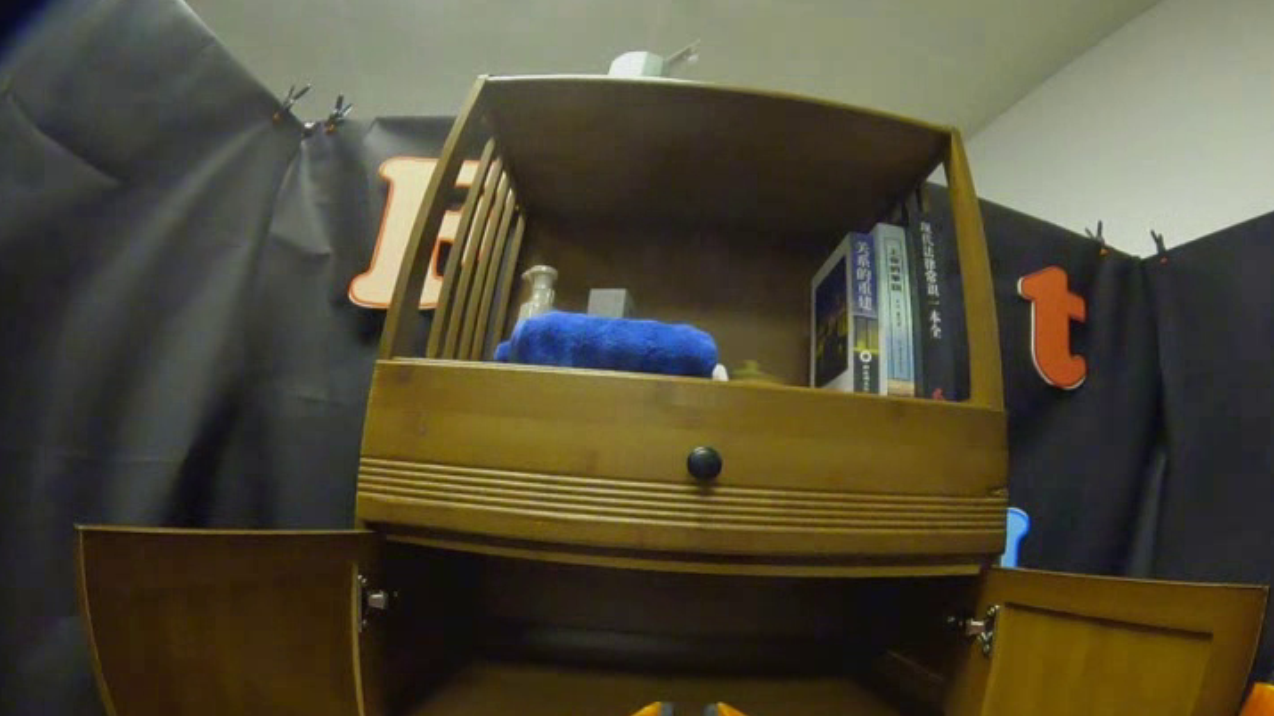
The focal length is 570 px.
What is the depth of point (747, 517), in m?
0.41
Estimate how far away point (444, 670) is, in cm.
56.2
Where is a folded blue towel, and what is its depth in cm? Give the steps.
Position in the image: (606, 342)
Endpoints: (510, 335), (718, 351)
Apparent size = √((718 − 510)² + (351 − 335)²) = 209 px
True size ≈ 17.3 cm
Depth = focal length × true size / apparent size = 570 × 17.3 / 209 = 47.2 cm
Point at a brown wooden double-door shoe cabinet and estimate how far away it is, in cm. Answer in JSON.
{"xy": [683, 467], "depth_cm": 41.3}
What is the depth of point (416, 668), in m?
0.48
